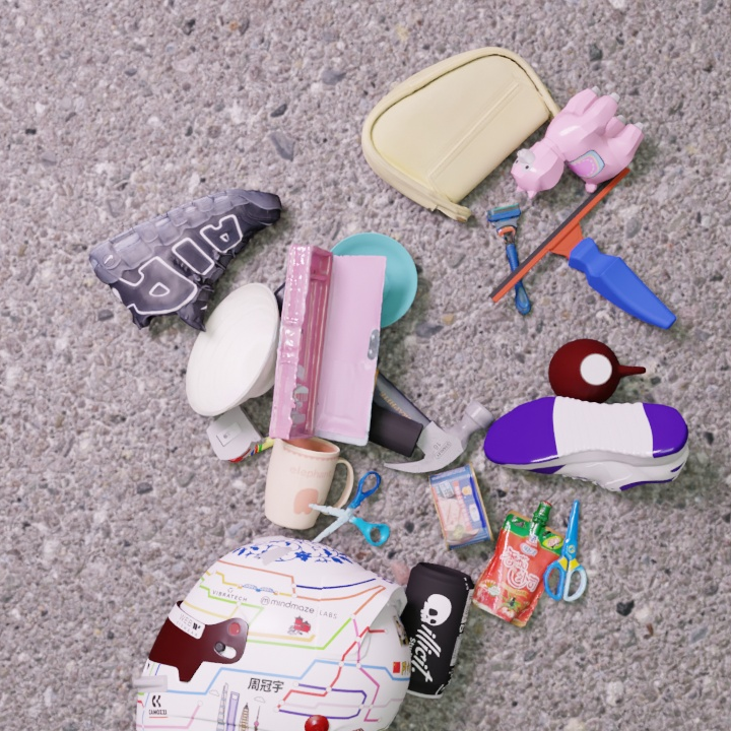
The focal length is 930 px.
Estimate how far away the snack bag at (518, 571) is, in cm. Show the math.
Opposite edges: (547, 501), (496, 616)
Actual span parallel to the image plane ≈ 15.6 cm
Span in the image = √((547 − 496)² + (616 − 501)²) = 126 px
Depth = focal length × actual span ÷ span in the image = 930 × 15.6 ÷ 126 = 115.1 cm
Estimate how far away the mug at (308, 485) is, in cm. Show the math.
Opposite edges: (306, 438), (306, 529)
Actual span parallel to the image plane ≈ 11.3 cm
Span in the image = 529 − 438 = 91 px
Depth = focal length × actual span ÷ span in the image = 930 × 11.3 ÷ 91 = 115.5 cm
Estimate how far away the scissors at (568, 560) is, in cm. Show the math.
Opposite edges: (572, 503), (582, 595)
Actual span parallel to the image plane ≈ 11.6 cm
Span in the image = √((582 − 572)² + (595 − 503)²) = 93 px
Depth = focal length × actual span ÷ span in the image = 930 × 11.6 ÷ 93 = 116.0 cm
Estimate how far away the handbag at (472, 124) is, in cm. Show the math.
Opposite edges: (513, 52), (397, 190)
Actual span parallel to the image plane ≈ 22.7 cm
Span in the image = √((513 − 397)² + (190 − 52)²) = 180 px
Depth = focal length × actual span ÷ span in the image = 930 × 22.7 ÷ 180 = 117.3 cm
